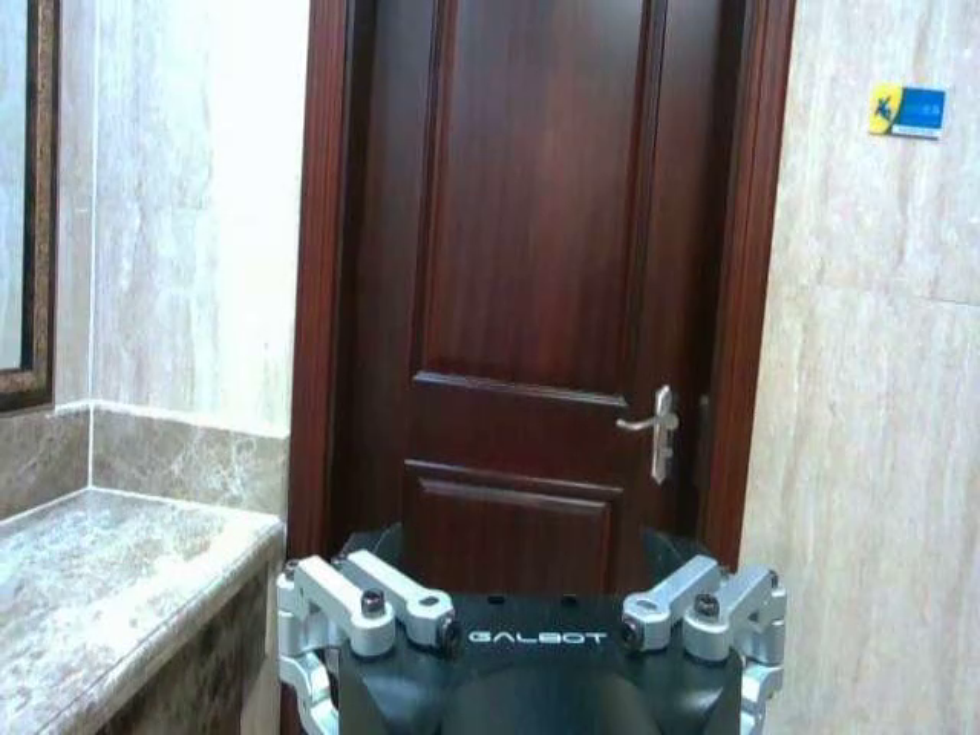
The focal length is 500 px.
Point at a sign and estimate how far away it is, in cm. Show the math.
Location: (904, 111)
Endpoints: (872, 108), (942, 114)
Size in the image = sqrt((942 - 872)**2 + (114 - 108)**2) = 70 px
Physical size ~ 12.1 cm
Depth = focal length * physical size / size in the image = 500 * 12.1 / 70 = 86.4 cm
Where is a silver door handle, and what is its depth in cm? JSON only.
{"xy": [665, 420], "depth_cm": 95.0}
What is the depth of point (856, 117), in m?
0.87
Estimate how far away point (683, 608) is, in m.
0.14
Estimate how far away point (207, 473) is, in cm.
90.2
